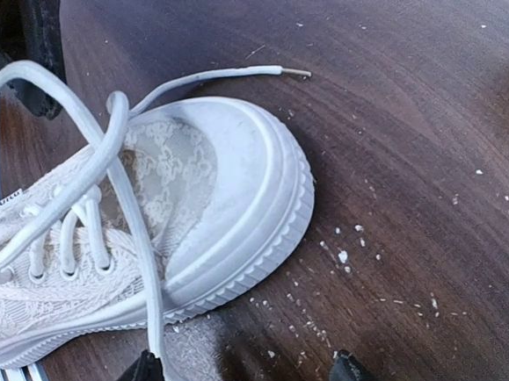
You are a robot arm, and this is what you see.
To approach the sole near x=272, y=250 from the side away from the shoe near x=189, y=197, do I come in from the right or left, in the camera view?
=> right
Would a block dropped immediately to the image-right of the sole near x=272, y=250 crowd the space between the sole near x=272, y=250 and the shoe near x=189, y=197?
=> no
